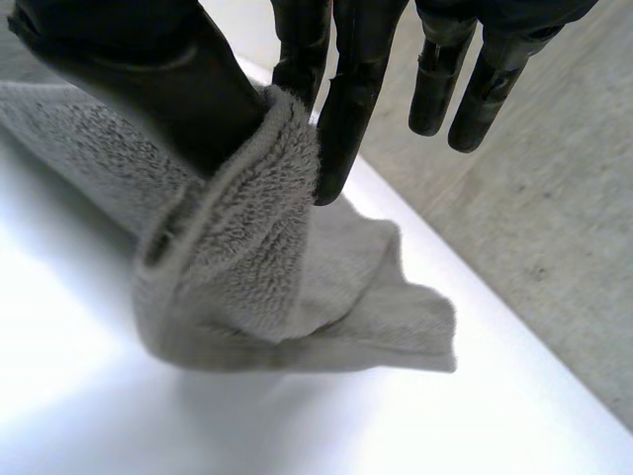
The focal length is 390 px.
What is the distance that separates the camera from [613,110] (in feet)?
1.822

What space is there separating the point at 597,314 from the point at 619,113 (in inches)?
11.37

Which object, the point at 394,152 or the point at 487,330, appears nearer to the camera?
the point at 487,330

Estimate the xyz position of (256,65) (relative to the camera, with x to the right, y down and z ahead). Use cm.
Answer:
(-13.9, -41.7, 96.1)

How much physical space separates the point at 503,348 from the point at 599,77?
1.387ft

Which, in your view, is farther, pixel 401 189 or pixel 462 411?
pixel 401 189

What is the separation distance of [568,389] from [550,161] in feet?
1.098

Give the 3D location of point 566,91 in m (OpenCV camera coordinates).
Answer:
(0.391, -0.221, 0.596)

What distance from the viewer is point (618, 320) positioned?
0.538 metres

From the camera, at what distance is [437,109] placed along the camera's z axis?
0.502 ft

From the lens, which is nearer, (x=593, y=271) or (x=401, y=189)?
(x=593, y=271)

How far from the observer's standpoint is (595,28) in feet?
1.891

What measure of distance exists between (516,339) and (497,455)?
0.781 feet

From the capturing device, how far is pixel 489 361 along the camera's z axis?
46.0 cm

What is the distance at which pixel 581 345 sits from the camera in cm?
56.5

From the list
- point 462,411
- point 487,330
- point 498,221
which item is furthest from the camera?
point 498,221

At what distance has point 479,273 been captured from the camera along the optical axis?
0.664 meters

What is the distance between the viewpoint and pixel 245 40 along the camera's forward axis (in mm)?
919

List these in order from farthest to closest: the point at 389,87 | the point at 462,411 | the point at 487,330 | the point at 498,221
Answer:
the point at 389,87 → the point at 498,221 → the point at 487,330 → the point at 462,411

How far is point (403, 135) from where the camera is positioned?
0.779 meters

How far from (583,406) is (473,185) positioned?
0.365 m

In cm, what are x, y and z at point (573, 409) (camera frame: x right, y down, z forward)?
(32.7, 22.0, 48.5)

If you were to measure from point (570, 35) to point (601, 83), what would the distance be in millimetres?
96
